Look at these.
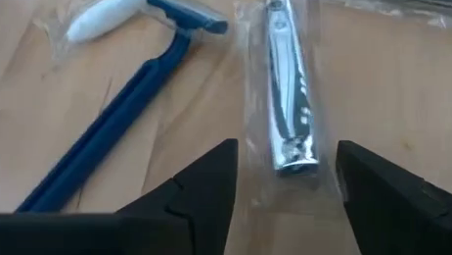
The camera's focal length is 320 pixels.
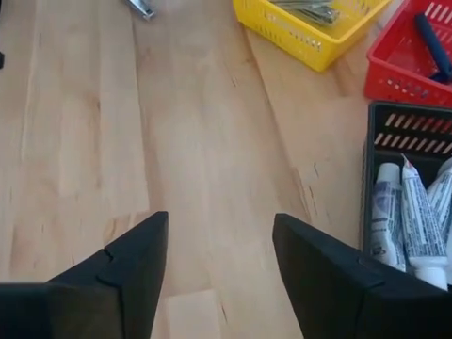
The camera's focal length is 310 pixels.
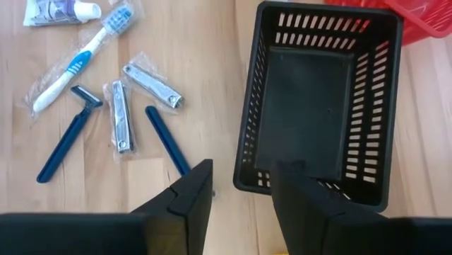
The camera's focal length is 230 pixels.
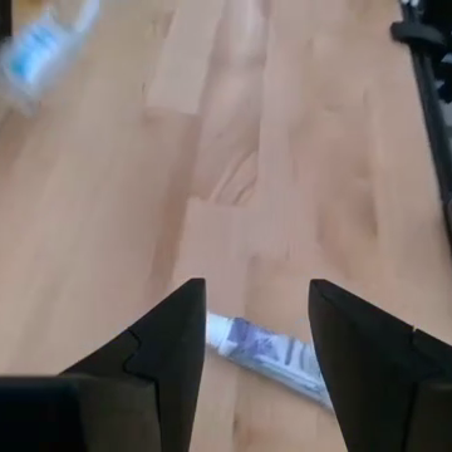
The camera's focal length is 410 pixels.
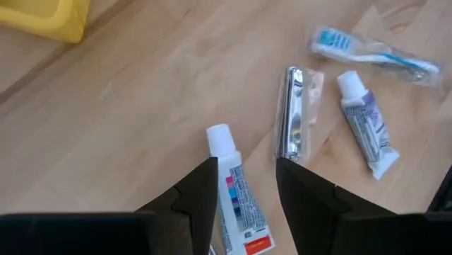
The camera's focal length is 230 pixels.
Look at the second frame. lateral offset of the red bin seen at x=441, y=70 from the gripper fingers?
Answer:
Right: 22.0 centimeters.
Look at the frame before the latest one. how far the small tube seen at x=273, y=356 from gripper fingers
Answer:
11.7 centimeters.
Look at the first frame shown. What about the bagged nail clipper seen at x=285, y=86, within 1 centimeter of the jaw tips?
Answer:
No.
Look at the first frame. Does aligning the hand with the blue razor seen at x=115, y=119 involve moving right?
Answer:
No.
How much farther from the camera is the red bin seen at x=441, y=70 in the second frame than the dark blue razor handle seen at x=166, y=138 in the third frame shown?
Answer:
5.2 centimeters.
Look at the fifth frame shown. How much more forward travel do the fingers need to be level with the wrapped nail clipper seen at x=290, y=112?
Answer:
7.2 centimeters.
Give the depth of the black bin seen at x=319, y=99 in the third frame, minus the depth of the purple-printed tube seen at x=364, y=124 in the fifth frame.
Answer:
3.8 centimeters.
